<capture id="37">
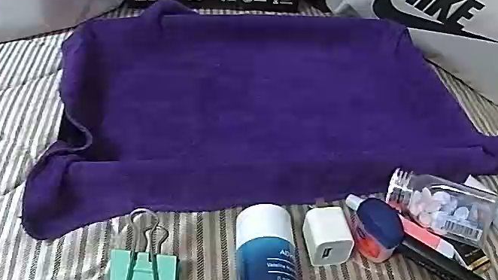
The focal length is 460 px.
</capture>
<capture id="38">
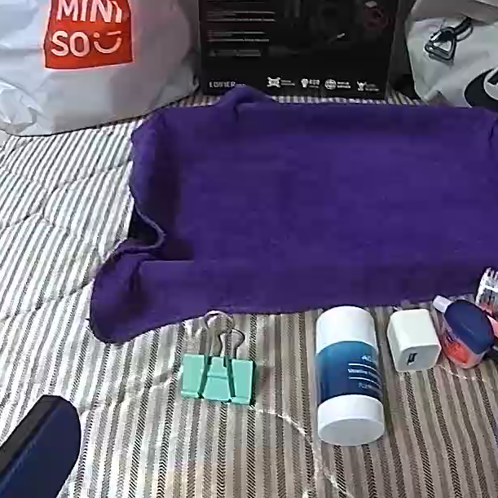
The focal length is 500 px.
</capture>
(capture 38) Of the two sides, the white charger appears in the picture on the right.
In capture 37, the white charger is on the right.
